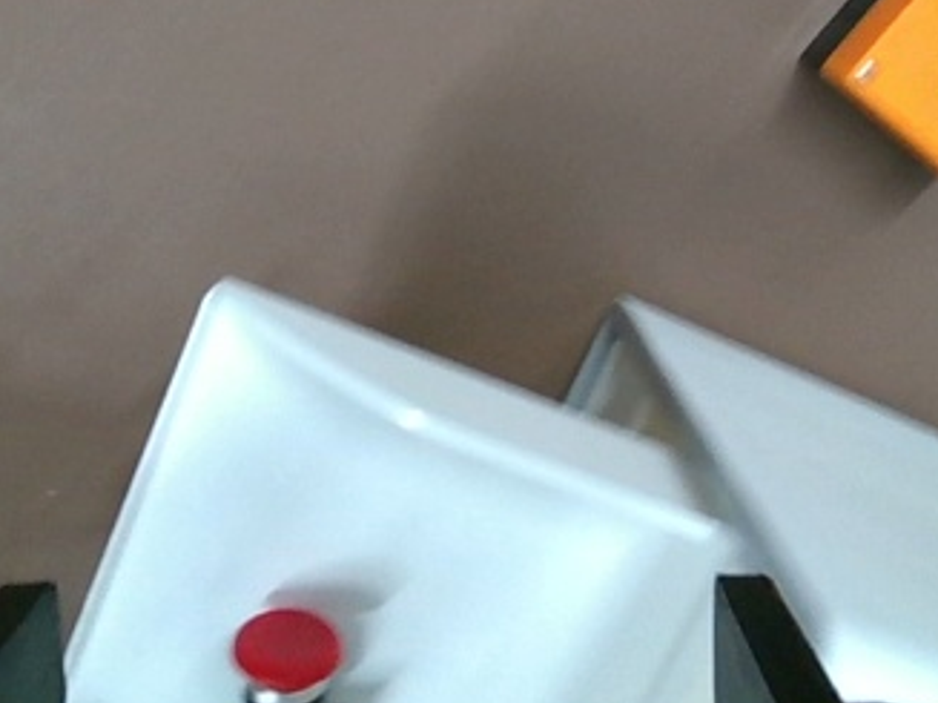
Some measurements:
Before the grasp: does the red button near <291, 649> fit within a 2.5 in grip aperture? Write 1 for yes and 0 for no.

1

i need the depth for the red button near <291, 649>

14.8 in

